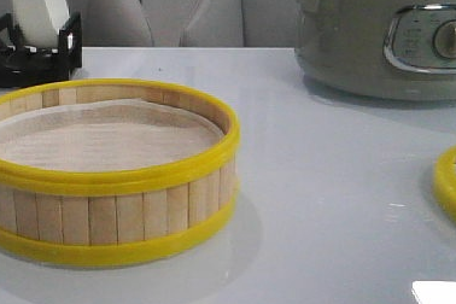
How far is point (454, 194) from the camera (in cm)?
45.6
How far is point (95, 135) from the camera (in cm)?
54.8
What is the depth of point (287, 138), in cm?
61.6
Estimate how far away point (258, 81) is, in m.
0.792
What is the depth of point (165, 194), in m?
0.394
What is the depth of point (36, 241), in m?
0.401
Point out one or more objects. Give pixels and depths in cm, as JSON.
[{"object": "bamboo steamer lid yellow rim", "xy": [452, 197], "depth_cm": 45.5}, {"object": "grey electric cooking pot", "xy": [411, 19], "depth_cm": 63.1}, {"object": "white steamer liner cloth", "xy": [80, 136], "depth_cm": 54.3}]
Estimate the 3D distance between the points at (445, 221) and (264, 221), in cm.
13.7
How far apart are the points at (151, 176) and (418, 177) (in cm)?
28.1
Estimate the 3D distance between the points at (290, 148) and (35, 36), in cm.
35.0
